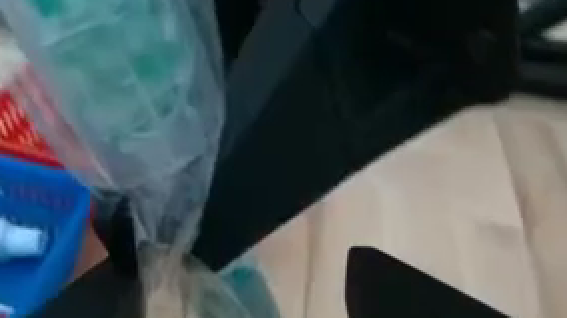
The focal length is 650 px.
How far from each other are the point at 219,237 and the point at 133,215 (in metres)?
0.01

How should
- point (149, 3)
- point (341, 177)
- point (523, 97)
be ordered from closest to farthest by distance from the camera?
point (149, 3) < point (341, 177) < point (523, 97)

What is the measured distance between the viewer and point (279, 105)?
93 mm

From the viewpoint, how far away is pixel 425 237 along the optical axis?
42.6 centimetres

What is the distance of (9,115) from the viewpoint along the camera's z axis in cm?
40.1

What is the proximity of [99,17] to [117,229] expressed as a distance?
0.03 meters

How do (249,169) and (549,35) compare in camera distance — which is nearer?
(249,169)

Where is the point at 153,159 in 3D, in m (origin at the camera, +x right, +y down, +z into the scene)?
(-0.018, 0.000, 0.086)

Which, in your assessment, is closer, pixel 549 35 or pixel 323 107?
pixel 323 107

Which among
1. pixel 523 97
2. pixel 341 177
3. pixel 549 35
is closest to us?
pixel 341 177

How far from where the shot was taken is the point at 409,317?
0.08 metres

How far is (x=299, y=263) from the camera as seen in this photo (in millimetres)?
394

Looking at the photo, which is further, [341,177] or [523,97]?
[523,97]

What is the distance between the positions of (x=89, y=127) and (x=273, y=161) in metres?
0.03

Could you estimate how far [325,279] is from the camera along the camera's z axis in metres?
0.39

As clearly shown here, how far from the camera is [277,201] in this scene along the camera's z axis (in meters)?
0.10

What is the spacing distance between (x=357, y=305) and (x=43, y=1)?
2.51 inches

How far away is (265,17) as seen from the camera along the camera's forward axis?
100 mm

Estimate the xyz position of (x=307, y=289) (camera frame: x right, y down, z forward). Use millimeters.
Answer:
(13, 75, 380)

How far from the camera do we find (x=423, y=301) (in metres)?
0.09

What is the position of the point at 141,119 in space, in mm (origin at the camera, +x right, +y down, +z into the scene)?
(-19, -5, 86)

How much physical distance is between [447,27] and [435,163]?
1.223ft

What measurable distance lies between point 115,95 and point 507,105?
0.52 metres
